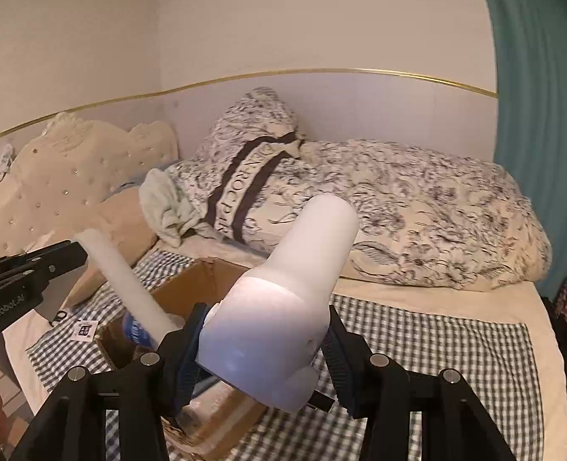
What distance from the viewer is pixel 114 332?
12.43 inches

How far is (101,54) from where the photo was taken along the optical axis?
103.9 centimetres

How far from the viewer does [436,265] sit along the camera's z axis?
54.6 cm

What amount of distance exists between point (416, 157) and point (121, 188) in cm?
136.0

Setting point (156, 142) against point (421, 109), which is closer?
point (421, 109)

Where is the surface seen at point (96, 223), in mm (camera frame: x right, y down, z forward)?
(-609, -30, 692)

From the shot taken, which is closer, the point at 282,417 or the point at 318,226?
the point at 318,226

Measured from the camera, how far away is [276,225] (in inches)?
25.31

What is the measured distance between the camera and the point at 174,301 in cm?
42.7

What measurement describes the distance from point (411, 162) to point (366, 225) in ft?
1.082

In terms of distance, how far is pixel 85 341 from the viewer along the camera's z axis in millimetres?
411

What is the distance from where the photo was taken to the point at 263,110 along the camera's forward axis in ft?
3.174

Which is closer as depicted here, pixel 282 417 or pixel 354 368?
pixel 354 368

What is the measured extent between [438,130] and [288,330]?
1292 millimetres

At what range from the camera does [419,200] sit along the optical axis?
67.4 centimetres

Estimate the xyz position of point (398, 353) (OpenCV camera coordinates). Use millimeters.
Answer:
(227, 232, 426)

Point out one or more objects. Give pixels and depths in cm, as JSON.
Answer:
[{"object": "cardboard box", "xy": [198, 286], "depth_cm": 47.3}]

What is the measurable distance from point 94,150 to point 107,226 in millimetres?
789
